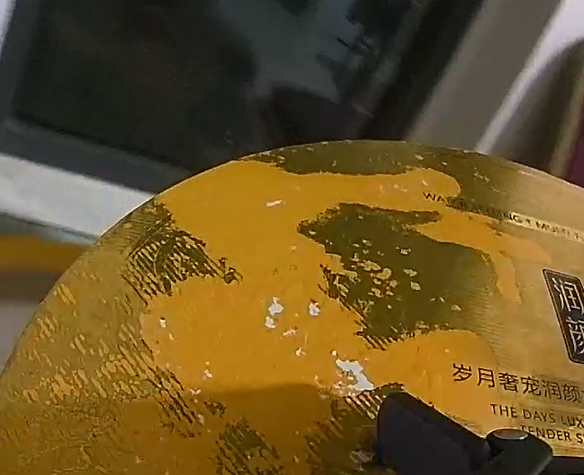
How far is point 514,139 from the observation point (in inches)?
25.57

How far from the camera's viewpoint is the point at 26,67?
1.989ft

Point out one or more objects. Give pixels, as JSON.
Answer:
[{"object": "round gold lid", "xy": [351, 338]}]

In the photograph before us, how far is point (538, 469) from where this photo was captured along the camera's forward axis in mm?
89

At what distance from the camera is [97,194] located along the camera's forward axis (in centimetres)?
66.5

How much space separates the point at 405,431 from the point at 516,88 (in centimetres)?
57.0

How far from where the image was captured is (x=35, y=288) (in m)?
0.425

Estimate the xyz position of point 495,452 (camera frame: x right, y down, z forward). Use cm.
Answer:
(3.8, 3.8, 10.3)

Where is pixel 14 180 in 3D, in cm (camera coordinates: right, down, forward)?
(-29.4, -6.3, 61.0)

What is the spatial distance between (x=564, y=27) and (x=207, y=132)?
0.428 meters

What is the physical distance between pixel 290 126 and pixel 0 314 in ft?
1.412

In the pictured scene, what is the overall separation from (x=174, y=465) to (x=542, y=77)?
610 mm

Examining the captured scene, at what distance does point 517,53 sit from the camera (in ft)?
2.032

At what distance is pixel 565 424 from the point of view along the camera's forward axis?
169 millimetres

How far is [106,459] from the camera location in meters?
0.125
